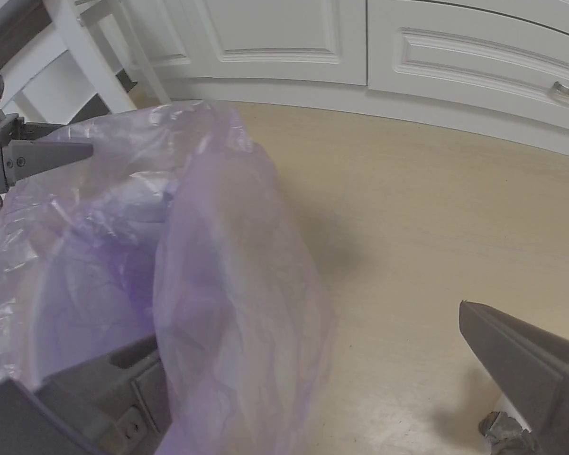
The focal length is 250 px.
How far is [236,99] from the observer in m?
0.622

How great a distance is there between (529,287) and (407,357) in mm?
223

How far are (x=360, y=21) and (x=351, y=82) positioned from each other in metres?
0.130

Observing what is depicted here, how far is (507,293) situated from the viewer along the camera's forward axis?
0.271 meters

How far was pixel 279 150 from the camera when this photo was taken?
1.668ft

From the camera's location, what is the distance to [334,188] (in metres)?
0.433

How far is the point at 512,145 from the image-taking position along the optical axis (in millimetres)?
353

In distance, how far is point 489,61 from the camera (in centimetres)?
24.5

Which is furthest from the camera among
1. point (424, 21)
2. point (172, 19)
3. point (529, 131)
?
point (172, 19)

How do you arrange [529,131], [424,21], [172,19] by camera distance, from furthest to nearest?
1. [172,19]
2. [529,131]
3. [424,21]

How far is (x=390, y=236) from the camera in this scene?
366 mm

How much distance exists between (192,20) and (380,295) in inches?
25.82

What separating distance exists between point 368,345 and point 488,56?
484 mm

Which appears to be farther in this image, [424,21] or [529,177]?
[529,177]

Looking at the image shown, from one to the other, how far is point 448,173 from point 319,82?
32.7 cm

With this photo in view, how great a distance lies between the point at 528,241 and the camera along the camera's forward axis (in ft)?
0.930

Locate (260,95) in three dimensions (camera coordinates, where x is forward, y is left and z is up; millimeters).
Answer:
(572, 72, 327)

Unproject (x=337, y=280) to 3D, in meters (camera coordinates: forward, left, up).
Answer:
(0.364, -0.077, -0.081)

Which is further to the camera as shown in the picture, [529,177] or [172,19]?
[172,19]

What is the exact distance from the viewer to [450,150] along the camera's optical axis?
39.5 cm

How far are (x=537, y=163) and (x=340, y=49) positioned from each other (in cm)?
47.2

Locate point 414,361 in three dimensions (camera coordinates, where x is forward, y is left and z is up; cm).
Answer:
(28.4, -16.3, -18.7)

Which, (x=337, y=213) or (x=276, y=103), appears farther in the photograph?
(x=276, y=103)
